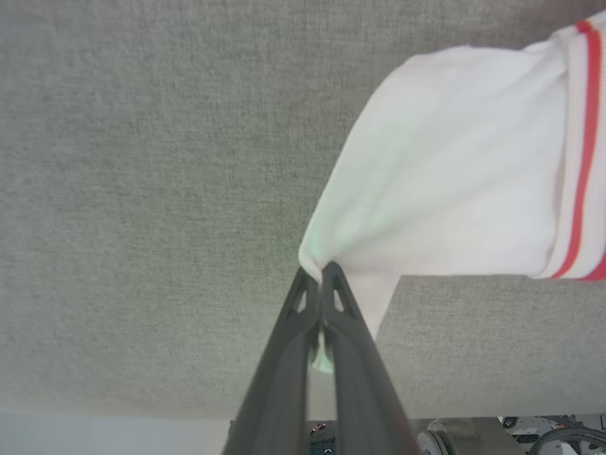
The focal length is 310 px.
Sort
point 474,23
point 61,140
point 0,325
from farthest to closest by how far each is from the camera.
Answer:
point 0,325 → point 61,140 → point 474,23

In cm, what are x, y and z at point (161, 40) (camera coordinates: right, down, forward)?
(-5.1, -6.8, 11.2)

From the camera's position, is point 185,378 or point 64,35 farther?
point 185,378

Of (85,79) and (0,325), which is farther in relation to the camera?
(0,325)

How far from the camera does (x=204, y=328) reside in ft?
0.53

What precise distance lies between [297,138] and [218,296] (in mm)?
84

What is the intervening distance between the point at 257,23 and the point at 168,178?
0.226ft

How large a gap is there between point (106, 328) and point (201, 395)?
0.07 metres

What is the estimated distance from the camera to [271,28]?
0.11 m

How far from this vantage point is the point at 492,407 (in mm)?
191

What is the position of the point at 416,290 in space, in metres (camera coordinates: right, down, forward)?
(0.053, 0.030, 0.143)

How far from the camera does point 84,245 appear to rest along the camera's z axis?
0.486ft

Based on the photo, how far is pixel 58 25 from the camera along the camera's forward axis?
11.0 cm

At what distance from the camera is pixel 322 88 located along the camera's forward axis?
111 millimetres

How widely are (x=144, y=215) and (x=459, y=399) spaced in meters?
0.20

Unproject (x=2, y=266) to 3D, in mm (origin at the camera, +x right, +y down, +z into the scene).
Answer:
(-153, 20, 161)

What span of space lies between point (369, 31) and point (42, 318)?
0.693ft

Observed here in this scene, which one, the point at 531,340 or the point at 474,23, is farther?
the point at 531,340

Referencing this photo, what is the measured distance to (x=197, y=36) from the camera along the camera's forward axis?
0.11 metres

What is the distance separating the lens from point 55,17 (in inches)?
4.29

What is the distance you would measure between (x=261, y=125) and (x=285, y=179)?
23mm

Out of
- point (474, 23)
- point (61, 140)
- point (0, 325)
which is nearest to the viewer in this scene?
point (474, 23)

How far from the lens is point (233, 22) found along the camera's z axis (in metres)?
0.11
